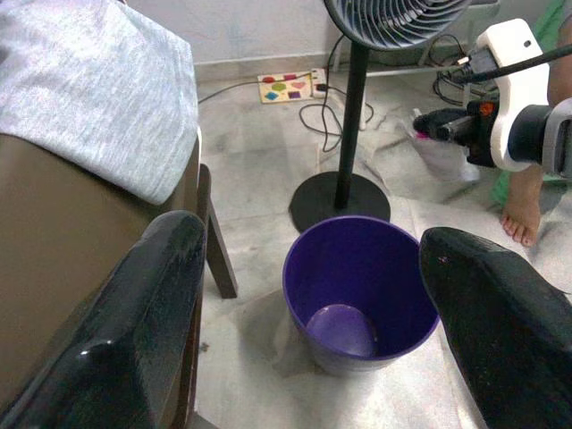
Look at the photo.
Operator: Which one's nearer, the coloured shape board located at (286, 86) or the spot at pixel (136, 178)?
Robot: spot at pixel (136, 178)
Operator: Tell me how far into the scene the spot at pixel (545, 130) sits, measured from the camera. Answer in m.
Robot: 0.277
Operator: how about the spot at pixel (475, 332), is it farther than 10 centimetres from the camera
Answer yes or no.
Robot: No.
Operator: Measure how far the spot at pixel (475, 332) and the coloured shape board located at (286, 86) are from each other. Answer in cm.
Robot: 146.2
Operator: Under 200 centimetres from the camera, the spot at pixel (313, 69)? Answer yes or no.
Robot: Yes.
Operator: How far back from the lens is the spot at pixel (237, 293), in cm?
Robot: 91.5
